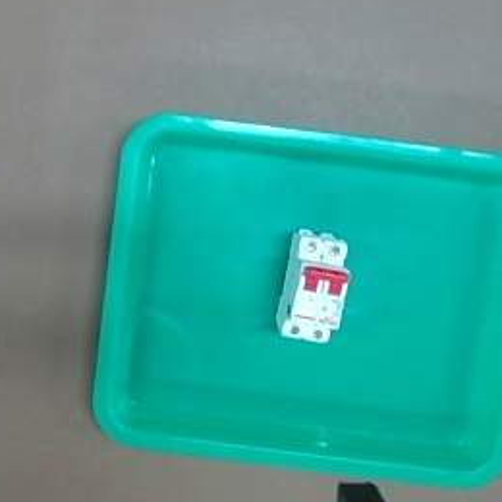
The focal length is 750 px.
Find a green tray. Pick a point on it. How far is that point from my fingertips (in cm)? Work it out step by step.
Where the fingertips would meet: at (117, 499), depth ≈ 16.4 cm
Green tray: at (408, 396), depth ≈ 60.9 cm
Ahead = object depth - fingertip depth = 60.9 - 16.4 = 44.5 cm
Right of the fingertips ≈ 20.8 cm
Down from the fingertips ≈ 7.9 cm
Straight-line distance = √(ahead² + right² + down²) = √(44.5² + 20.8² + 7.9²) = 49.8 cm
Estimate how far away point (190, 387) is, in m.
0.614
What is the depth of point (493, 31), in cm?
57.1
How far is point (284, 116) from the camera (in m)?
0.585
